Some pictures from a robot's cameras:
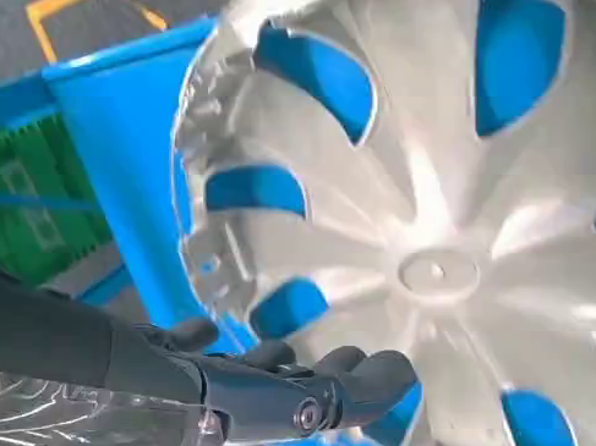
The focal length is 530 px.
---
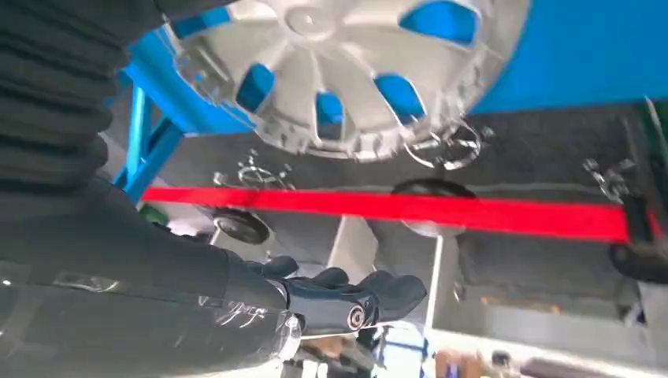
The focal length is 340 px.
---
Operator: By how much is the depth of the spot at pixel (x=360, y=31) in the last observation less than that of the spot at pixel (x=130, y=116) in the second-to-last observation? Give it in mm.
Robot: 83 mm
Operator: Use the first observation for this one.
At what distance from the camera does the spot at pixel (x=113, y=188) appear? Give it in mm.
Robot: 494 mm
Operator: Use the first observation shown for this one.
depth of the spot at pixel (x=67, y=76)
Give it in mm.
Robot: 443 mm
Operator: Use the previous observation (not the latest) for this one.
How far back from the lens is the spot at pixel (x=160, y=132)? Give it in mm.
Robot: 424 mm
